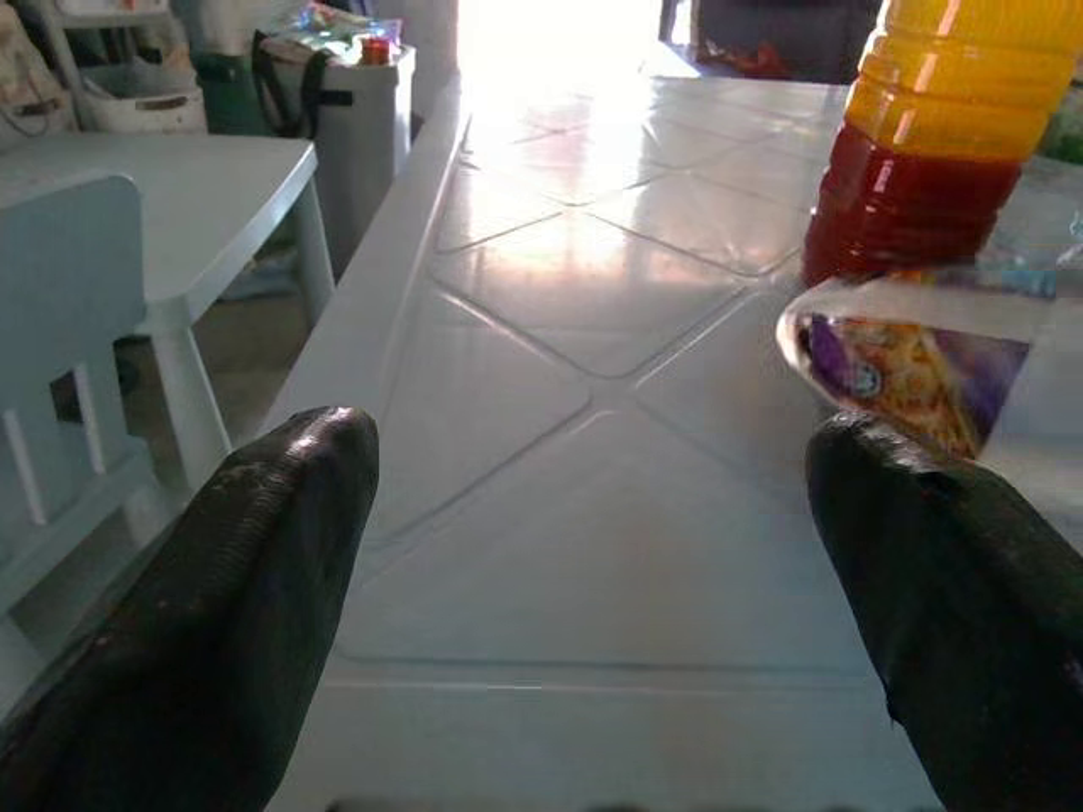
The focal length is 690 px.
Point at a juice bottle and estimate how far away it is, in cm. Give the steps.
Location: (960, 85)
Edge pixels: (847, 108), (1020, 168)
Apparent span = sqrt((1020 - 847)^2 + (168 - 108)^2) = 183 px
Actual span ≈ 6.6 cm
Depth = focal length * actual span / apparent span = 690 * 6.6 / 183 = 24.9 cm
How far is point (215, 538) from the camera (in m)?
0.063
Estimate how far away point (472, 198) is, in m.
0.369
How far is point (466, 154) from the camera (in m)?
0.443
